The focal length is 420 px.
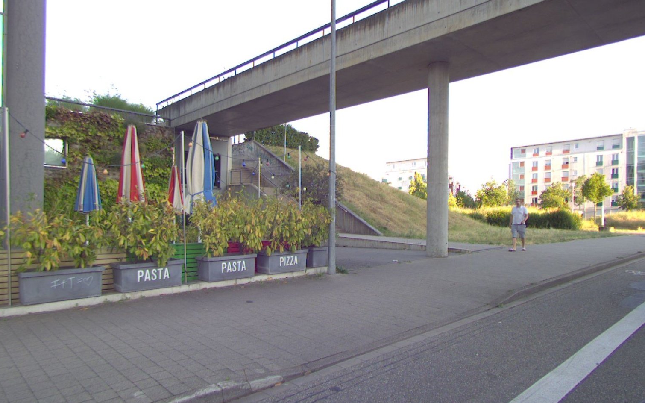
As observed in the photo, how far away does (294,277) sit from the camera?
8.26 metres

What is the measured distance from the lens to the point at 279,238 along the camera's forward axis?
27.4 feet

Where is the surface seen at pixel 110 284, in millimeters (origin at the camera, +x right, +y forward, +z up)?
(-3332, 6422, -1256)

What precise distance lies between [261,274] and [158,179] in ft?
47.6

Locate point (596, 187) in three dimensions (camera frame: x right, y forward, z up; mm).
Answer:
(29343, 47986, 1379)

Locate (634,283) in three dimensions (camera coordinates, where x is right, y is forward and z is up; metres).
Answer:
(6.32, 9.10, -1.61)

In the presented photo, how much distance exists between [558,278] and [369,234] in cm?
1088

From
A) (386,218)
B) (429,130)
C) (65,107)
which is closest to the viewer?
(429,130)

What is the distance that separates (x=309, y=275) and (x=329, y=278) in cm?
46

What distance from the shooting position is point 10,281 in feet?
18.0

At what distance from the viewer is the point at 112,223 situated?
6.33 metres

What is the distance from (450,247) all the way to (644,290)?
6.16m

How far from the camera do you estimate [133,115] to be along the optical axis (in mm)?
22864

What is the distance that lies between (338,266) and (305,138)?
73.7 ft

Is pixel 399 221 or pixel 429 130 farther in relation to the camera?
pixel 399 221

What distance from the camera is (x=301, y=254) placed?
28.1 ft

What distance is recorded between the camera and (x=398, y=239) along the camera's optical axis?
56.0 ft

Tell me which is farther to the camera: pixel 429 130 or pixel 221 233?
pixel 429 130

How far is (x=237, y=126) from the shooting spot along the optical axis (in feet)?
71.3

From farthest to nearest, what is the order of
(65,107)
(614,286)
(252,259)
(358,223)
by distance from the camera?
(358,223) → (65,107) → (614,286) → (252,259)

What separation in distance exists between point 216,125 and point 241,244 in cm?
1483

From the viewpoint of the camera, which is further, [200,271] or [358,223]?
[358,223]

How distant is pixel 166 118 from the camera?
2192 cm
